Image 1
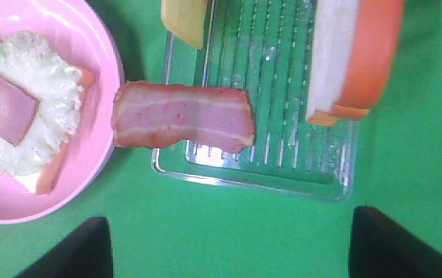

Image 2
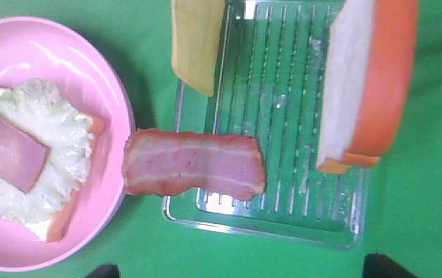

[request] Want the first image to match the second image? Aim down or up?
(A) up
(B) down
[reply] (A)
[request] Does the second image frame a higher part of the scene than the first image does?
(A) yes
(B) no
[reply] (A)
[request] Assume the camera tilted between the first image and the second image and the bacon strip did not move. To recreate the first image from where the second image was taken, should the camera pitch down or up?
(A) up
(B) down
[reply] (B)
